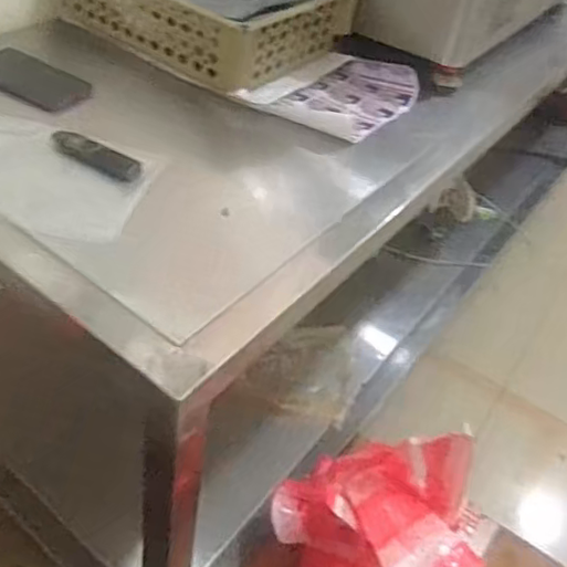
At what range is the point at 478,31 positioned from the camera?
1.000 meters

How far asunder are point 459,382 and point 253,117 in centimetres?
104.3

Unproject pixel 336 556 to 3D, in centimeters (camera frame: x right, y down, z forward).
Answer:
(6.4, 33.2, 91.0)

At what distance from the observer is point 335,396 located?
3.987 feet

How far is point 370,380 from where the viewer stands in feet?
4.173

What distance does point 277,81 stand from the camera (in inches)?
38.30

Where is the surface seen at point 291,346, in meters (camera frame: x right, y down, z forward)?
(0.012, 0.108, 1.258)

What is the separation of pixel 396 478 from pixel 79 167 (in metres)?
0.583

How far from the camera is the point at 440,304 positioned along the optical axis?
4.697 ft

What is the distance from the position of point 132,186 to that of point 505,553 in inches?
29.34

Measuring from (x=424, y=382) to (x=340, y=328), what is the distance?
55.5 cm

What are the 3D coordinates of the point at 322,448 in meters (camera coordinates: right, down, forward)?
(0.061, 0.260, 1.158)

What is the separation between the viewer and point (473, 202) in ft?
4.934

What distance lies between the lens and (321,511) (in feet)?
3.087

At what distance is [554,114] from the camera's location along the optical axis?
207.1 centimetres

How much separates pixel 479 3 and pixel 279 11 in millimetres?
293

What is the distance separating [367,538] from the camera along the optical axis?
0.905m
